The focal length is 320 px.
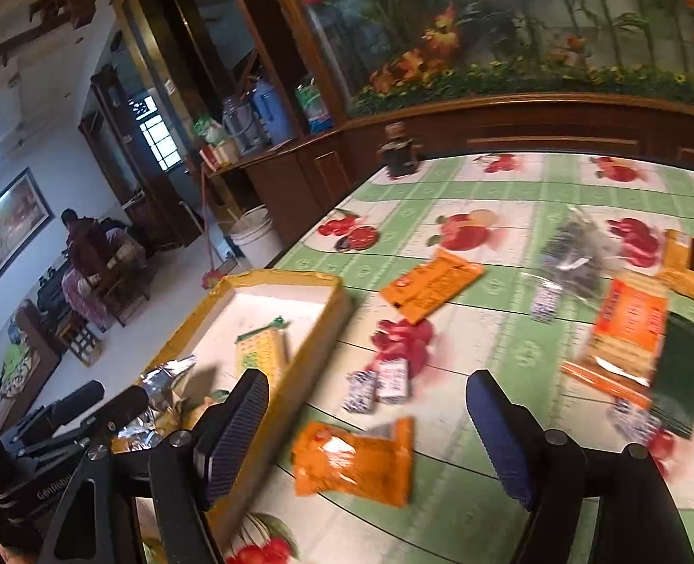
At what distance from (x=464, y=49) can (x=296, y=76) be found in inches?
32.63

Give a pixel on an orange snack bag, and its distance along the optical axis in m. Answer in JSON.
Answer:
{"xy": [354, 457], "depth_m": 0.181}

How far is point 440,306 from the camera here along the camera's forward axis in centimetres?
27.7

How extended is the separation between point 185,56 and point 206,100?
386 millimetres

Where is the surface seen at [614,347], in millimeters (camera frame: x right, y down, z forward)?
(176, 42, 152)

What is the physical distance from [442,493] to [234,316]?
0.993ft

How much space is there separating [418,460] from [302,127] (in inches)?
60.73

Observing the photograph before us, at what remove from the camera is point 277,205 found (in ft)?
5.535

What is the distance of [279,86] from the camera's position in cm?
130.7

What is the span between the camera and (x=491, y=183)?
412 mm

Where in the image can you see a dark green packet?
[680,371]

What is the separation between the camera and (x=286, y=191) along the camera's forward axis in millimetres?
1568

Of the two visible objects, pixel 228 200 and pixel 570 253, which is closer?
pixel 570 253

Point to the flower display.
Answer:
(538,20)

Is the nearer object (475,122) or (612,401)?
(612,401)

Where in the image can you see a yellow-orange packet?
[693,269]

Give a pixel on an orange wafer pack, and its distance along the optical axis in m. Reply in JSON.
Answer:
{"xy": [625, 336], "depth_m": 0.152}

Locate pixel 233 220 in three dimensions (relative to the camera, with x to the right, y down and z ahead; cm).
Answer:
(-81.8, -44.3, 216.8)

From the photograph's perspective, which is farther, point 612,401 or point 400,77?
point 400,77

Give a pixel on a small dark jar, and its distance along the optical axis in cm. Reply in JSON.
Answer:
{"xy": [399, 149], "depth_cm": 51.5}

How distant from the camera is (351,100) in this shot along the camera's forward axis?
1.275m

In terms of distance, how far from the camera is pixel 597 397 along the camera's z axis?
152 mm

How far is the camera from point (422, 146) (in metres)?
1.188
